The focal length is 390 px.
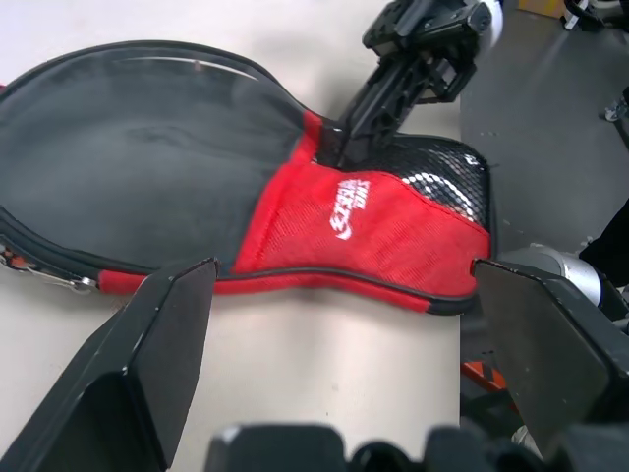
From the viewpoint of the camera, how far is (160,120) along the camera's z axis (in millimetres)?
222

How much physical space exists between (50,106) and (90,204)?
76mm

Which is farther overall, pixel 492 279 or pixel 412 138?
pixel 412 138

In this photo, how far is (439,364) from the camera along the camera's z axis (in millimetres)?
190

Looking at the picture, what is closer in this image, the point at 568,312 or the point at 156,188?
the point at 568,312

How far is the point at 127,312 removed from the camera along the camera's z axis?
0.223 ft

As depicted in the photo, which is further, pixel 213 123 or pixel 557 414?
pixel 213 123

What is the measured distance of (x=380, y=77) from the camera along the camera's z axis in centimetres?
22.2

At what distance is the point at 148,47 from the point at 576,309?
0.872 feet

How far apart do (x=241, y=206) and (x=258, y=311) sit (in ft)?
0.171

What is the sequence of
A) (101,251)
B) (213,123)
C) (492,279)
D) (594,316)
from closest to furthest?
(594,316), (492,279), (101,251), (213,123)

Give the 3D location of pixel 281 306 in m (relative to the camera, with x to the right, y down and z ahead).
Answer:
(-0.017, 0.034, 0.193)

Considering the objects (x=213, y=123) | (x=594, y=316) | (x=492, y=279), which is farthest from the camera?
(x=213, y=123)

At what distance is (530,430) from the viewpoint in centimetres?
7.7

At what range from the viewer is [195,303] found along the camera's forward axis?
0.281ft

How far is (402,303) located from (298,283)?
1.96 inches

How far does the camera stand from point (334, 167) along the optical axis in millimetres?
223

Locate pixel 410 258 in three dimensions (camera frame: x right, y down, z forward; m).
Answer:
(0.047, 0.010, 0.191)

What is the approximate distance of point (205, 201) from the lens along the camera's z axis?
192mm

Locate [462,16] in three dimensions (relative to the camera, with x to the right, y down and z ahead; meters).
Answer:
(0.073, -0.110, 0.191)

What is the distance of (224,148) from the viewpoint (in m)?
0.219

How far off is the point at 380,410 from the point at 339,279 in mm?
61

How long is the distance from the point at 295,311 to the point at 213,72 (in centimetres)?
16.1
